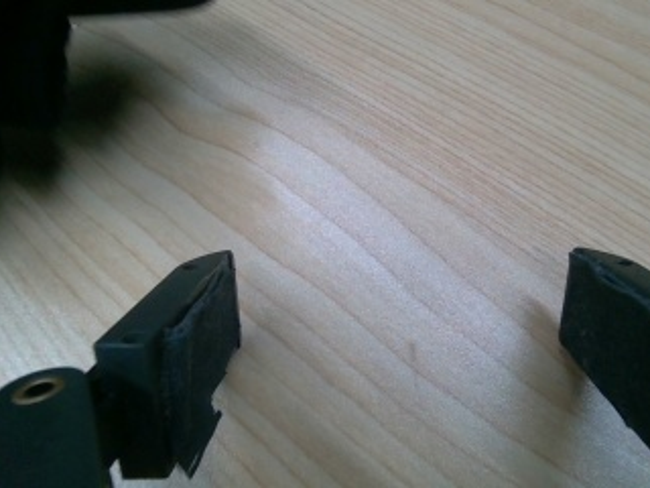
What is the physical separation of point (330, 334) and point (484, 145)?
0.239ft

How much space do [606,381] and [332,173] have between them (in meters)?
0.084

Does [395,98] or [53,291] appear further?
[395,98]

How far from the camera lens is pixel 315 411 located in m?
0.096

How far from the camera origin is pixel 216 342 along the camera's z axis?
0.078 meters

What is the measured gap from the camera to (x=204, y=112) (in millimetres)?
142

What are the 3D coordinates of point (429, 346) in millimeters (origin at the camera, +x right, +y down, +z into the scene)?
(24, 24, 100)

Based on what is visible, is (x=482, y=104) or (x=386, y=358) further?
(x=482, y=104)

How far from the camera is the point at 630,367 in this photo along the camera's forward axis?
0.066m

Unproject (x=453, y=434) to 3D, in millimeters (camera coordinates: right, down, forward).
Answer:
(27, 40, 91)

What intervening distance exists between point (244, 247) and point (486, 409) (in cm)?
7.0

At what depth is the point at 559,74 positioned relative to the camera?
5.57 inches

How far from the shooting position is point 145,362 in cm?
5.9

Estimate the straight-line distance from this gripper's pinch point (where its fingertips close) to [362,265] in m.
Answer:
0.009

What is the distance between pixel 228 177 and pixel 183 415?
0.078 m

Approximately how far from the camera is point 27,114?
110 millimetres

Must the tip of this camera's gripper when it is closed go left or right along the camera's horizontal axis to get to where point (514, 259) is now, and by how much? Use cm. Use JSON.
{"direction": "right", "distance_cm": 3.0}

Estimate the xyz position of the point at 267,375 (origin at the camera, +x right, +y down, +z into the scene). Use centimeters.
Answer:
(-1.3, 2.9, 10.0)

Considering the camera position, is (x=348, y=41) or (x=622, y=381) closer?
(x=622, y=381)

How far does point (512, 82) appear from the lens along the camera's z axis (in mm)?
141

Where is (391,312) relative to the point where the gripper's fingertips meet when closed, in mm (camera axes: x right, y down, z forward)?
(-3, 10, -6)

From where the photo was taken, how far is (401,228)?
0.116 m

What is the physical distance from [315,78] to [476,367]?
0.103m

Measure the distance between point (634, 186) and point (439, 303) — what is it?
0.069 meters

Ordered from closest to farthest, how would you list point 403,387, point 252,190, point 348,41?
point 403,387, point 252,190, point 348,41

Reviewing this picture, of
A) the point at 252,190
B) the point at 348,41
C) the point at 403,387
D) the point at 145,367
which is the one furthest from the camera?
the point at 348,41

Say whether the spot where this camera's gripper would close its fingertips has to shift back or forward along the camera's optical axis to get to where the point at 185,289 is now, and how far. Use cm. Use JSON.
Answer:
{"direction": "back", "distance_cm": 3.8}
